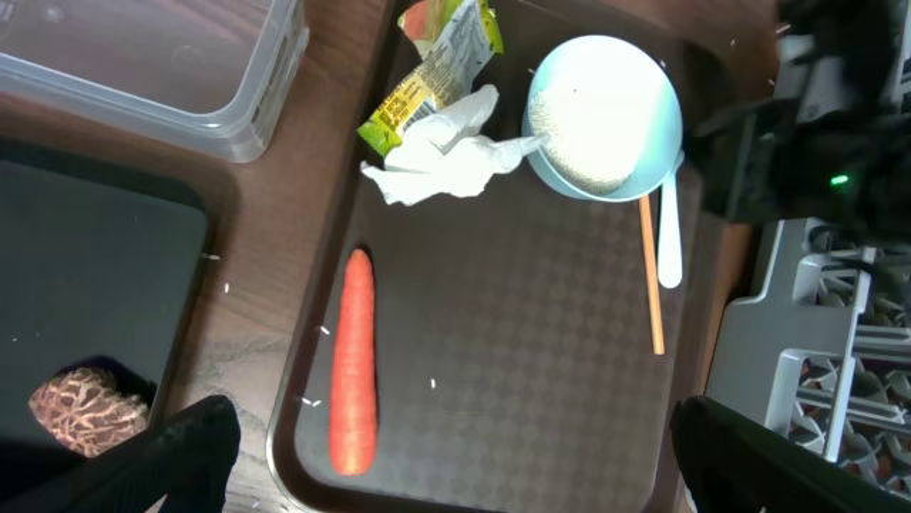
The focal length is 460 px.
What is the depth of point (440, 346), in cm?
32.6
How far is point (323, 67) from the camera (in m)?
0.329
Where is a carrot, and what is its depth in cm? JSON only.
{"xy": [352, 408], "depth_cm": 28.6}
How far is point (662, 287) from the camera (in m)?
0.369
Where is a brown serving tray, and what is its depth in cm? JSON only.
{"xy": [510, 270], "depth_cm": 34.3}
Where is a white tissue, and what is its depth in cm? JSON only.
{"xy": [447, 158], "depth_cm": 30.7}
